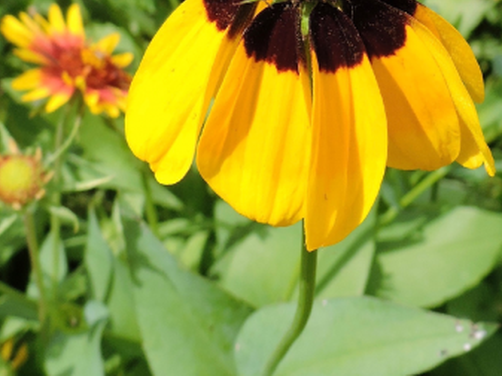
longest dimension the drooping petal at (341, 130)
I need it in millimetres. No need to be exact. 27mm.
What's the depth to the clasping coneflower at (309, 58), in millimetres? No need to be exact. 122mm.
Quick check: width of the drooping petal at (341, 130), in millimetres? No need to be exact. 9mm.
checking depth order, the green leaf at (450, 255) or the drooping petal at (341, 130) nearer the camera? The drooping petal.
